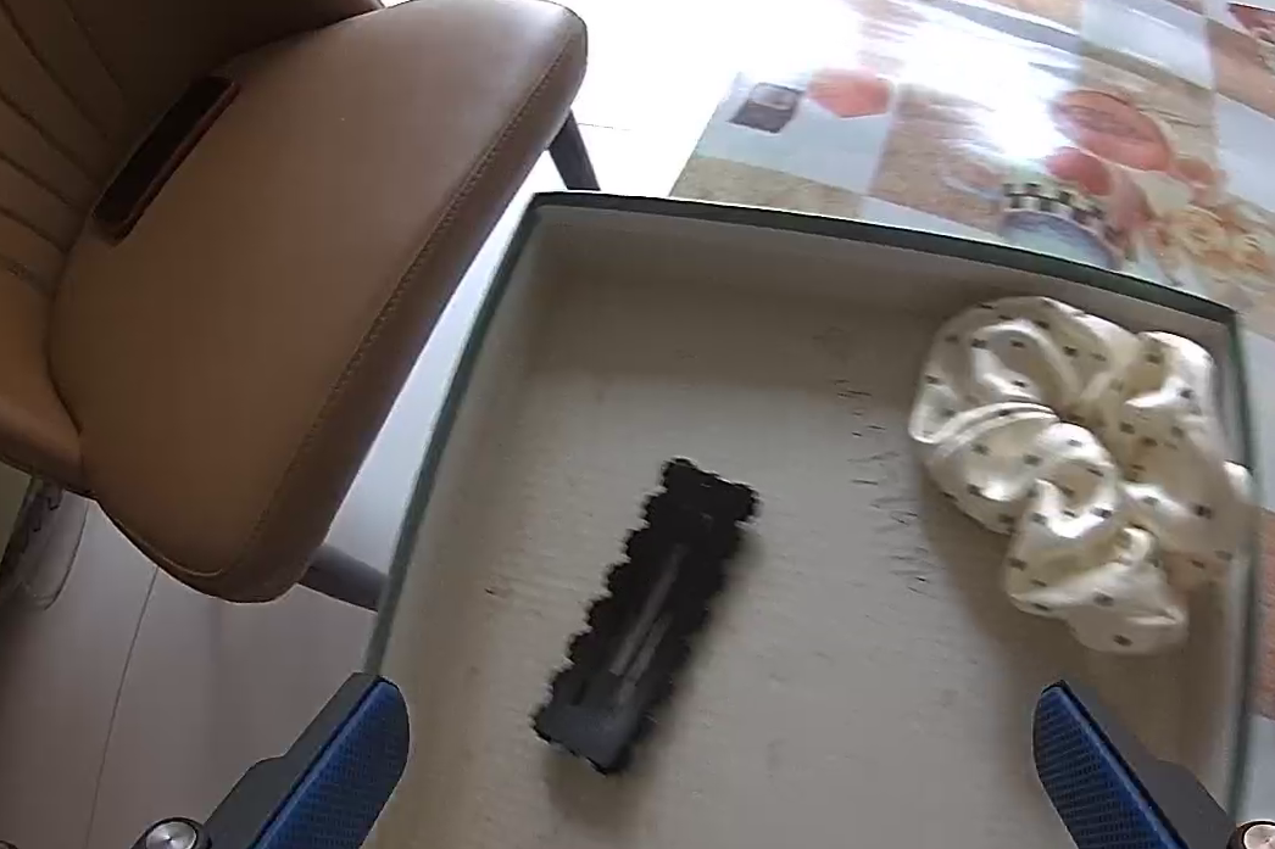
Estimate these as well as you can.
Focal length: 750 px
[request] how wide the black hair clip at (664, 580) is? Use mm. Number only.
[reply] 25
[request] Quick question, how long is the black hair clip at (664, 580)? Use mm. Number only.
[reply] 79
[request] Compute the depth of the black hair clip at (664, 580) in camera coordinates. Use mm. Number only.
[reply] 189
[request] how far between the black hair clip at (664, 580) and the cream dotted fabric scrunchie at (1072, 431)
Use mm. Number only.
[reply] 108
[request] Tell me the distance from the viewpoint to the cream dotted fabric scrunchie. Use mm. Number only.
[reply] 170
